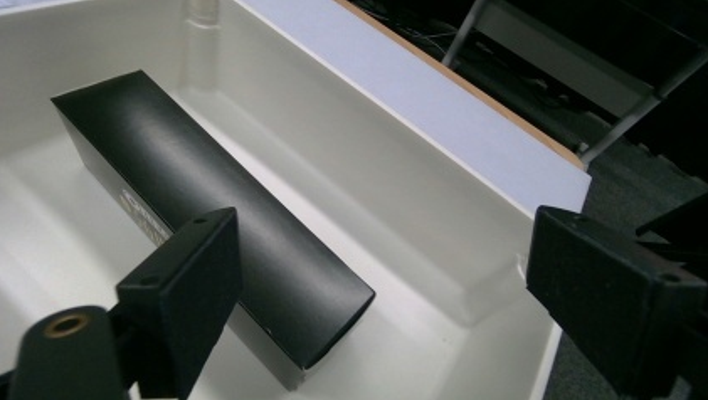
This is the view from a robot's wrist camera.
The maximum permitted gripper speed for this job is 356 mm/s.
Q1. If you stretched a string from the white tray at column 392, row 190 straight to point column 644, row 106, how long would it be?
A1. Point column 644, row 106 lies at a distance from the white tray at column 392, row 190 of about 170.2 cm.

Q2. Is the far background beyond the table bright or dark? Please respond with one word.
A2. Dark

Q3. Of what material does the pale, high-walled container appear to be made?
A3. Smooth, rigid plastic

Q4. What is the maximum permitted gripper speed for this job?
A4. 356 mm/s

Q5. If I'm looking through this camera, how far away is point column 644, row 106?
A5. Point column 644, row 106 appears at a camera distance of 145.7 cm.

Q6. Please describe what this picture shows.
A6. A long black box lies inside a white plastic tray on a table, with two dark gripper fingers visible at the lower left and right.

